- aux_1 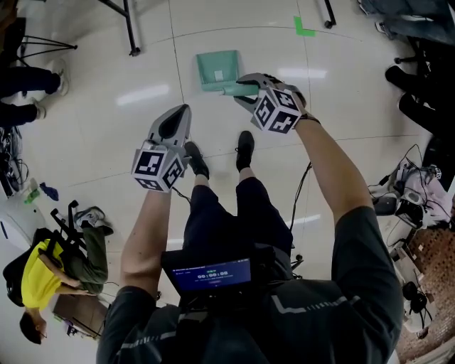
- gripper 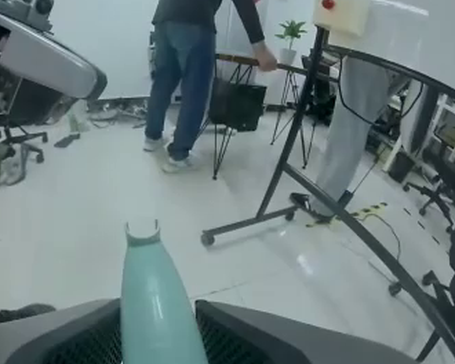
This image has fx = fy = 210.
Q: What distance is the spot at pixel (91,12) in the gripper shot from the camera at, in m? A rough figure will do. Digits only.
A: 1.7
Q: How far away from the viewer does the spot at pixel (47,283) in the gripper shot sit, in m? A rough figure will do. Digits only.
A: 0.6
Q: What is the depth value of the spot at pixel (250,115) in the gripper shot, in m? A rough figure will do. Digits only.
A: 2.4
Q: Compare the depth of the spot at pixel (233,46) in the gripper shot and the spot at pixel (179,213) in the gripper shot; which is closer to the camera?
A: spot at pixel (179,213) in the gripper shot
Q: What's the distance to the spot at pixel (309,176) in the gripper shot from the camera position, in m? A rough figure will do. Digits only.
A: 1.9
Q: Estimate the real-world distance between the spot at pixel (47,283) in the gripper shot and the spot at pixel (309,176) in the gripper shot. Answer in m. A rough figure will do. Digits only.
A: 2.0
